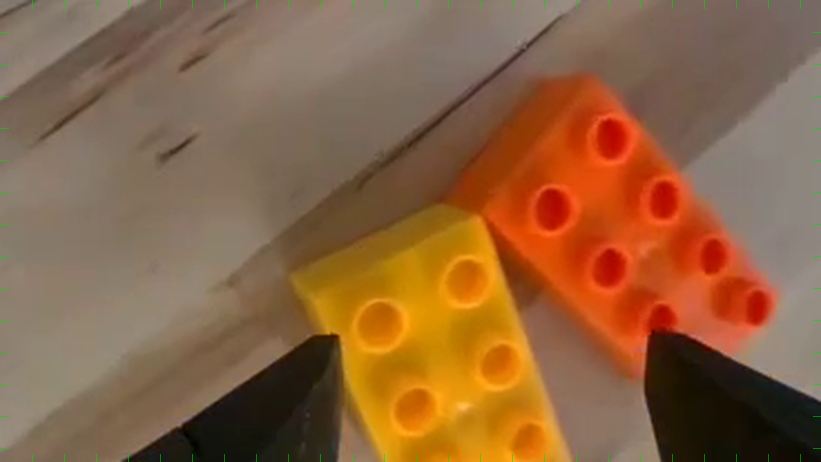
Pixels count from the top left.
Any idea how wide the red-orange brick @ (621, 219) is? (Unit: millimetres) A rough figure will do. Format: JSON {"result_mm": 32}
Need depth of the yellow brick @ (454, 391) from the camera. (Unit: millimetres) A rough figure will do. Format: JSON {"result_mm": 126}
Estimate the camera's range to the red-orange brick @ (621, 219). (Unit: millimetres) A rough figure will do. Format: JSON {"result_mm": 133}
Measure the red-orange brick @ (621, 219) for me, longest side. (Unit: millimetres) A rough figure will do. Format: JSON {"result_mm": 66}
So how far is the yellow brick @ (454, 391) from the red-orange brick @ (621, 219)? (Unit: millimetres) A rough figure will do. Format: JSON {"result_mm": 44}
